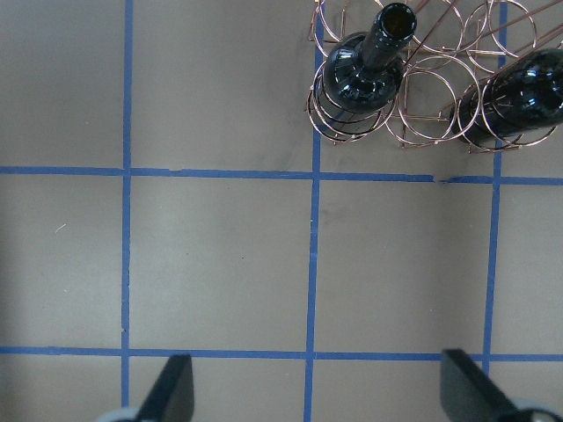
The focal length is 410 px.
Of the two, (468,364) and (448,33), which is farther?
(448,33)

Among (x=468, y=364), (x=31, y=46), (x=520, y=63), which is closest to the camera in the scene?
(x=468, y=364)

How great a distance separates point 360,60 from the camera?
0.33 meters

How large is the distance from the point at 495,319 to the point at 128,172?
526 mm

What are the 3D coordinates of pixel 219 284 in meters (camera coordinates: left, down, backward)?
(0.089, 0.101, -0.538)

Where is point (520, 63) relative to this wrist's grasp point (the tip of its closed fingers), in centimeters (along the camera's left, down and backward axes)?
(-21.0, -19.7, -22.3)

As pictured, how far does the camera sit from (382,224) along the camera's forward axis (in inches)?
21.18

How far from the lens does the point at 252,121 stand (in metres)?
0.53

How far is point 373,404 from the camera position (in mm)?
553

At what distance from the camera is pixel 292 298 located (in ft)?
1.78

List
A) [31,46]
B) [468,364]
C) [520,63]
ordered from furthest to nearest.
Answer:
[31,46]
[520,63]
[468,364]

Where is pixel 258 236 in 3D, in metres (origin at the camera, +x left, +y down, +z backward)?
(0.038, 0.037, -0.535)

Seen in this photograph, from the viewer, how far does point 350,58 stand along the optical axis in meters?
0.35

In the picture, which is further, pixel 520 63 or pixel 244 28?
pixel 244 28

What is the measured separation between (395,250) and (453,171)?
0.420 feet

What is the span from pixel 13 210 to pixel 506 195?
25.46 inches

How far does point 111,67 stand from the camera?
0.52 metres

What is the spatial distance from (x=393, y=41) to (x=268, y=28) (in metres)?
0.29

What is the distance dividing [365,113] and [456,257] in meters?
0.27

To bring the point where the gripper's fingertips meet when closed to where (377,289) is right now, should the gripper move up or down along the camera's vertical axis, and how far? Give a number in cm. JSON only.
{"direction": "down", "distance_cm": 4.9}

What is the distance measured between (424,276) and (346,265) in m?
0.11

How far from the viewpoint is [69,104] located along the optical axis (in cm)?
51.9

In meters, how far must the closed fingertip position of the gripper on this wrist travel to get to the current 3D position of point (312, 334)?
0.40

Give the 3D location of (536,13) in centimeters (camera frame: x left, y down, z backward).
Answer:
(-32.5, -25.4, -52.6)

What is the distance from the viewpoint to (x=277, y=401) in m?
0.55

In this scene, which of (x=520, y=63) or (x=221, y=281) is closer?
(x=520, y=63)

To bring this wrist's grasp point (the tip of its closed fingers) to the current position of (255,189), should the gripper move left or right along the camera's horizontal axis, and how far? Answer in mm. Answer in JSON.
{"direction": "left", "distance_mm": 52}
